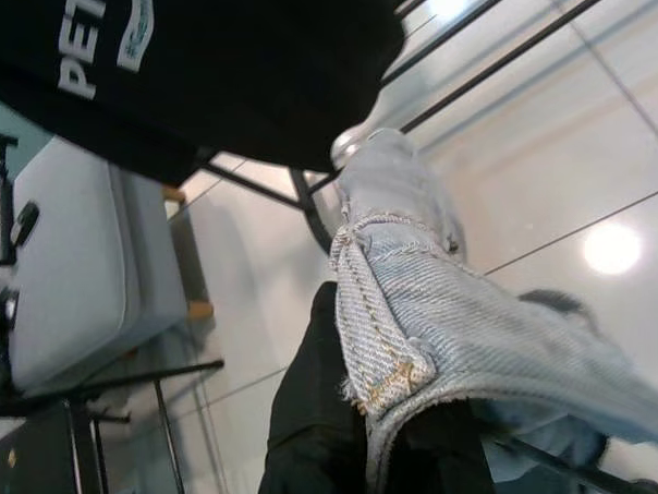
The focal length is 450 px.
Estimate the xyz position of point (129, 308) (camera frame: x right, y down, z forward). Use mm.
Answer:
(-365, 111, 801)

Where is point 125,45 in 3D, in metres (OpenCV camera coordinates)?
(-0.192, -0.191, 0.410)

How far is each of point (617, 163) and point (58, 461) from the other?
112.0cm

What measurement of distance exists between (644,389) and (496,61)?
863 mm

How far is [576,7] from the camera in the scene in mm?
701

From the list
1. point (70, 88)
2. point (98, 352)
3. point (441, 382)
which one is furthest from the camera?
point (98, 352)

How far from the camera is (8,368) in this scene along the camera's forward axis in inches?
39.26

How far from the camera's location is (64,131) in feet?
1.360

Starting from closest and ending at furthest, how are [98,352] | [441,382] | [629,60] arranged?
[441,382] < [629,60] < [98,352]

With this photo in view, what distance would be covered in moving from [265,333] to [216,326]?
0.588 ft

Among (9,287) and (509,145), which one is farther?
(9,287)

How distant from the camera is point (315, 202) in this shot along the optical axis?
0.997 metres

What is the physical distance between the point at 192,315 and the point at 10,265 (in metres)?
0.450

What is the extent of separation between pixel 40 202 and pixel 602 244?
45.53 inches

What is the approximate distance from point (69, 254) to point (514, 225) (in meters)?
0.877

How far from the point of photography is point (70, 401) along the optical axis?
867mm

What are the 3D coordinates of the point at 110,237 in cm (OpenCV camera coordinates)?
(-42.7, -2.0, 85.5)

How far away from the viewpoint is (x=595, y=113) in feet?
2.363

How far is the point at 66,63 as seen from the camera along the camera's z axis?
39.4cm

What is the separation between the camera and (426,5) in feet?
3.007

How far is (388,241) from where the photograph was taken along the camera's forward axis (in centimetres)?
8.3

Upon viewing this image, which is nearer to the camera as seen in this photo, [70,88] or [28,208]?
[70,88]

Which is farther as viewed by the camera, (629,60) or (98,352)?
(98,352)
